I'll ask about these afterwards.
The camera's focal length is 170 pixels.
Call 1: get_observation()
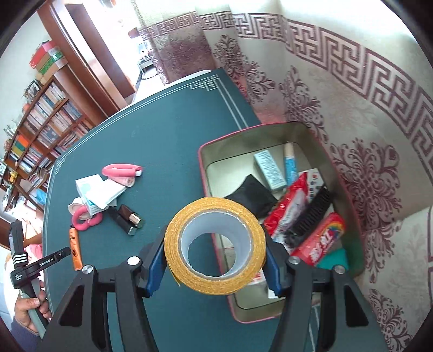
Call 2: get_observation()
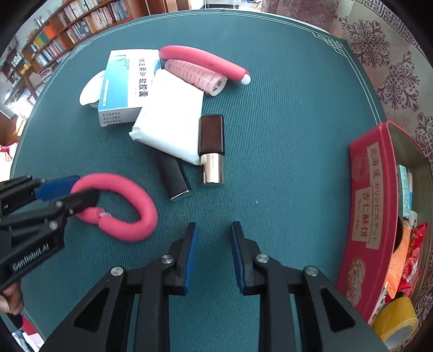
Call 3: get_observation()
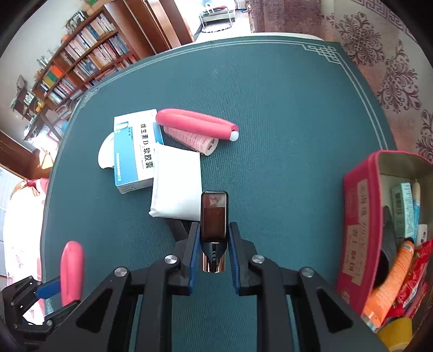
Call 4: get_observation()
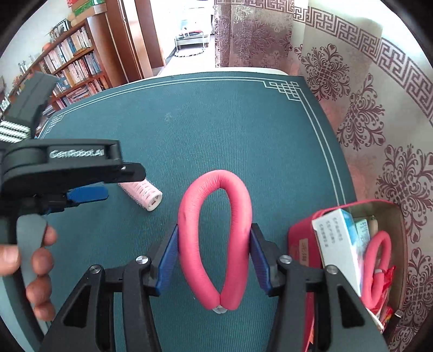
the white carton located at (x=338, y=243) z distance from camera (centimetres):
8.1
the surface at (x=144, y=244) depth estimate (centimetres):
17.8
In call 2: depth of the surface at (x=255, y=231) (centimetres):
12.9
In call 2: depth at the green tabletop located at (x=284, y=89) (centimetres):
15.7
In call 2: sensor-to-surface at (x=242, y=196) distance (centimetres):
13.4
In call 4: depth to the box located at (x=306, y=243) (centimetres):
12.4
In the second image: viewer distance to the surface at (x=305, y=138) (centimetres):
14.5
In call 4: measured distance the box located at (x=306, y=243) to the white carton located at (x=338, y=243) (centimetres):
4.6
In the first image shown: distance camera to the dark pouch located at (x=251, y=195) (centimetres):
21.3
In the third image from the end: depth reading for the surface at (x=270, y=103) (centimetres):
15.2
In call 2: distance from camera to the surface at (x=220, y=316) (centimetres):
11.4
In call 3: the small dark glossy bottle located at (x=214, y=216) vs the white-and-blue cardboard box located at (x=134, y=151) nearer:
small dark glossy bottle
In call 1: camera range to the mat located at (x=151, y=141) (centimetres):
35.5
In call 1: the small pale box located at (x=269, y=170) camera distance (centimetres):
23.6
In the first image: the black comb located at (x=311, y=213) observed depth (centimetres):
18.4
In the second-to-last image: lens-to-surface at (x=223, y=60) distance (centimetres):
24.2
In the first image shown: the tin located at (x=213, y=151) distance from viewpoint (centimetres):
25.9
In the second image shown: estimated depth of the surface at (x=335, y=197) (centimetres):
13.4
